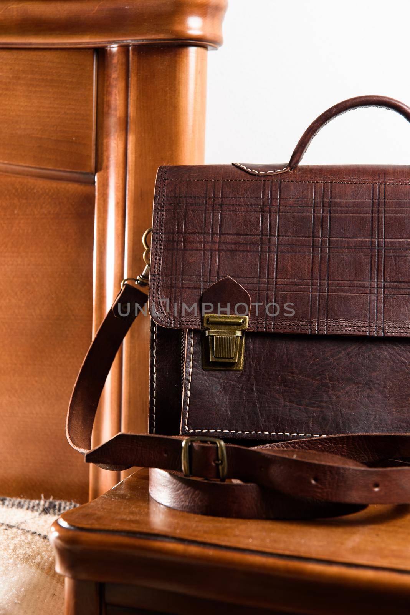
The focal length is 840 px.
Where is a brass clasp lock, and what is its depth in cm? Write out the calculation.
Location: (223, 342)
Endpoints: (221, 369), (224, 314)
Size in the image = sqrt((224 - 221)**2 + (369 - 314)**2) = 55 px
Real size ~ 5.3 cm
Distance = focal length * real size / size in the image = 840 * 5.3 / 55 = 80.9 cm
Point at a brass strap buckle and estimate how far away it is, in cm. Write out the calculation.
Location: (217, 462)
Endpoints: (182, 449), (227, 461)
Size in the image = sqrt((227 - 182)**2 + (461 - 449)**2) = 47 px
Real size ~ 4.0 cm
Distance = focal length * real size / size in the image = 840 * 4.0 / 47 = 71.5 cm
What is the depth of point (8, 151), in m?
1.000
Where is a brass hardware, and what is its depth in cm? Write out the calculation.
Location: (146, 260)
Endpoints: (137, 284), (151, 229)
Size in the image = sqrt((151 - 137)**2 + (284 - 229)**2) = 57 px
Real size ~ 6.2 cm
Distance = focal length * real size / size in the image = 840 * 6.2 / 57 = 91.4 cm
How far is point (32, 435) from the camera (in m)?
1.023
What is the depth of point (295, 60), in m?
1.064
